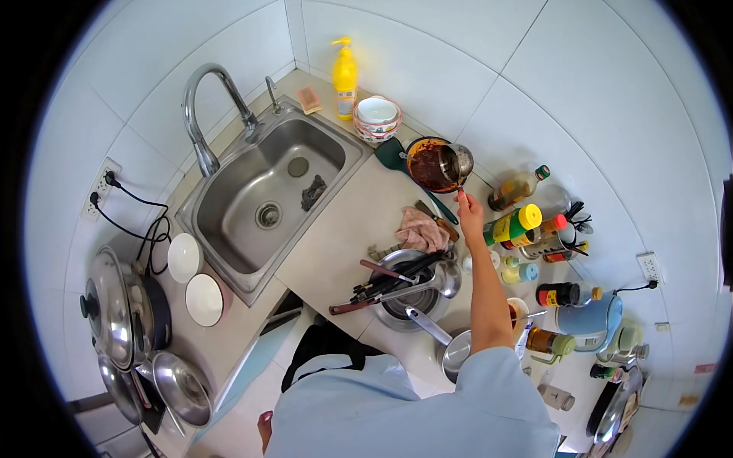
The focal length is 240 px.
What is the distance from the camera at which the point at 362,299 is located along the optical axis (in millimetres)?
541

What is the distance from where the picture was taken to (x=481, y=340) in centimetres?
33.8

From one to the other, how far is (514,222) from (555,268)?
421mm

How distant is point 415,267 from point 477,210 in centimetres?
20.5

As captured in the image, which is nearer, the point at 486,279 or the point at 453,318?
the point at 486,279

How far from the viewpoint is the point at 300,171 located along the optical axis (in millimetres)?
843

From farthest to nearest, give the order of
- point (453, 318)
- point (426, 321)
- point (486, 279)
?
point (453, 318)
point (426, 321)
point (486, 279)

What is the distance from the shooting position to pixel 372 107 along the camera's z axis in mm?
594

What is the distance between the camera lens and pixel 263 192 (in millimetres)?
801

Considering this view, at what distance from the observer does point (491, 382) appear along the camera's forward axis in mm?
213

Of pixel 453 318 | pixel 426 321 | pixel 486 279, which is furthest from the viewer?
pixel 453 318

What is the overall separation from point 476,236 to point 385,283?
0.823 ft

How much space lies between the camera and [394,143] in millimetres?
649

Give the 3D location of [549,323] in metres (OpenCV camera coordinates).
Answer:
(0.598, 0.323, 0.648)

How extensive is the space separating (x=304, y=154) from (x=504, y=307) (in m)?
0.824

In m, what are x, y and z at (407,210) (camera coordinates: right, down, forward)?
(0.065, -0.062, 0.632)

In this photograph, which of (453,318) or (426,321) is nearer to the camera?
(426,321)

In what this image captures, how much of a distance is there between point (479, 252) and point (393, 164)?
344mm

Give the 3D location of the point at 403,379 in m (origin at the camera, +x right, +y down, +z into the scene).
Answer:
(0.038, 0.289, 0.399)

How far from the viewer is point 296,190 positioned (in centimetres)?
83.4

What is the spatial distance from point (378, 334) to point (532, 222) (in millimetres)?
455

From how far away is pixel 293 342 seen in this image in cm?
110.2
